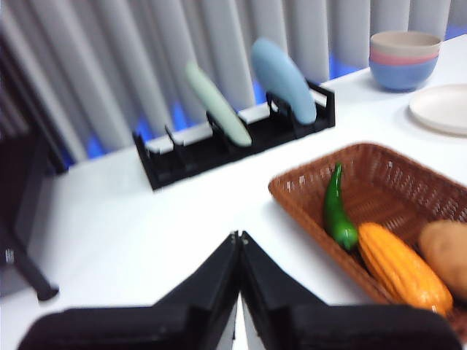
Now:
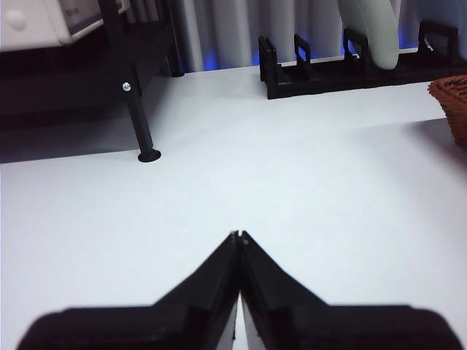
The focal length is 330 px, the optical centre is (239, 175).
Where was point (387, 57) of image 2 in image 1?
[241, 139]
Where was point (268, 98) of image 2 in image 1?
[153, 188]
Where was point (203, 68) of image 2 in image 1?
[87, 156]
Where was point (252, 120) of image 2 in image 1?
[141, 222]
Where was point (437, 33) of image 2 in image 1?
[278, 103]
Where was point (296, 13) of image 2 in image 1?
[164, 93]
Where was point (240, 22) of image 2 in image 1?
[113, 111]
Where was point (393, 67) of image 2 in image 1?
[249, 144]
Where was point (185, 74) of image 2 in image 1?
[70, 167]
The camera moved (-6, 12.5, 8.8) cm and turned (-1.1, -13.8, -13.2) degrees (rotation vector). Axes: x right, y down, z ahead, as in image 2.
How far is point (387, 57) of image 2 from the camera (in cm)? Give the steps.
Match in image 1: (241, 139)
Lens distortion: small
With the camera's turn undone = (241, 139) rotated by (1.1, 13.8, 13.2) degrees = (331, 142)
Disparity in y = 142 - 57 = 85 px
Pixels from centre = 142 - 175 = -33 px
Depth = (focal length * move down - pixels from centre * move ahead) / disparity = (330 * 12.5 - (-33) * 8.8) / 85 = (4125 - (-290.4)) / 85 = 4415.4 / 85 = 51.9 cm
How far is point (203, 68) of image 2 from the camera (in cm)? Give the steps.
Match in image 1: (87, 156)
Lens distortion: small
With the camera's turn undone = (87, 156) rotated by (1.1, 13.8, 13.2) degrees = (183, 128)
Disparity in y = 128 - 68 = 60 px
Pixels from centre = 128 - 175 = -47 px
Depth = (focal length * move down - pixels from centre * move ahead) / disparity = (330 * 12.5 - (-47) * 8.8) / 60 = (4125 - (-413.6)) / 60 = 4538.6 / 60 = 75.6 cm
